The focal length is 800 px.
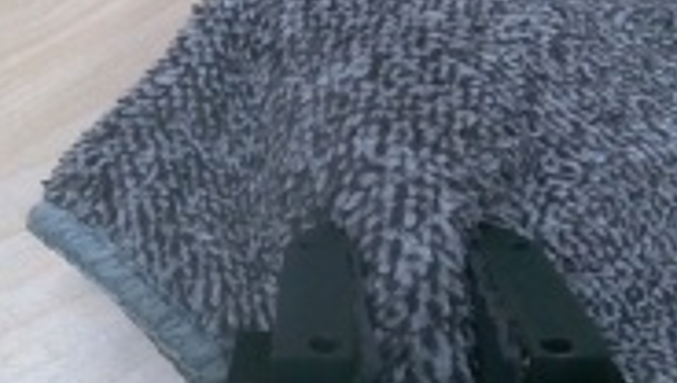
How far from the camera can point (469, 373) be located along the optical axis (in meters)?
0.086

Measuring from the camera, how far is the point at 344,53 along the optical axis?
11.0 cm

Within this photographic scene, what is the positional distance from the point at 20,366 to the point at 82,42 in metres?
0.070

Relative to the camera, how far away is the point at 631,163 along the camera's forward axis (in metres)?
0.113

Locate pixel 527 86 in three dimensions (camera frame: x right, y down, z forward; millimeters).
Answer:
(26, -14, 112)

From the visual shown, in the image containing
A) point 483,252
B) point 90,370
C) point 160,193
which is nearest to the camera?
point 483,252

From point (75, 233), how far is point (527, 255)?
61 millimetres

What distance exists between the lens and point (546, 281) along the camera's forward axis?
83 mm

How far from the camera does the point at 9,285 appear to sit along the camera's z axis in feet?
0.521

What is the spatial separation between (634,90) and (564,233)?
0.030 meters

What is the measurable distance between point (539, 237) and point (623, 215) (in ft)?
0.046

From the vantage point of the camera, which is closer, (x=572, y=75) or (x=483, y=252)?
(x=483, y=252)

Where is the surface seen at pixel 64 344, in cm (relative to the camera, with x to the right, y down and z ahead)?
(-5.4, 3.0, 15.5)

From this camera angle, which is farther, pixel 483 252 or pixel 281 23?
pixel 281 23

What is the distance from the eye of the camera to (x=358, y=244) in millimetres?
93

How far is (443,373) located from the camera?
0.278ft

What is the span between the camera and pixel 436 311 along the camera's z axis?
0.088 meters

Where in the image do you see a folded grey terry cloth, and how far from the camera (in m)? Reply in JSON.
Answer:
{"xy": [505, 75], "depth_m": 0.111}
